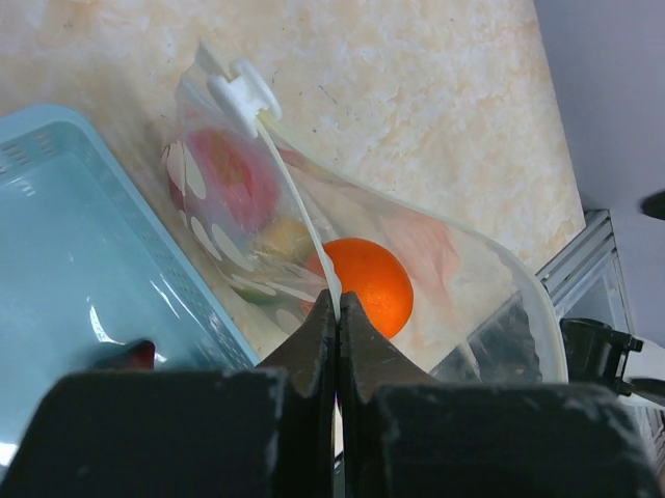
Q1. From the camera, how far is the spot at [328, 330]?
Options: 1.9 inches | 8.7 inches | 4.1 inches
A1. 4.1 inches

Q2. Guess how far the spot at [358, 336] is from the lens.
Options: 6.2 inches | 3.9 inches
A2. 3.9 inches

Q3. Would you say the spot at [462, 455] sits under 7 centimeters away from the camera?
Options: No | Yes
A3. Yes

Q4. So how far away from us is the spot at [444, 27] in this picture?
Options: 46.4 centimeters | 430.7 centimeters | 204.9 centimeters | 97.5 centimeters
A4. 46.4 centimeters

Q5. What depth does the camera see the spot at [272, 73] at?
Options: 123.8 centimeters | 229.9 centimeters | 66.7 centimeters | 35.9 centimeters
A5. 35.9 centimeters

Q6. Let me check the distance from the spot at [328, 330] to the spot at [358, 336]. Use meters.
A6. 0.009 meters.

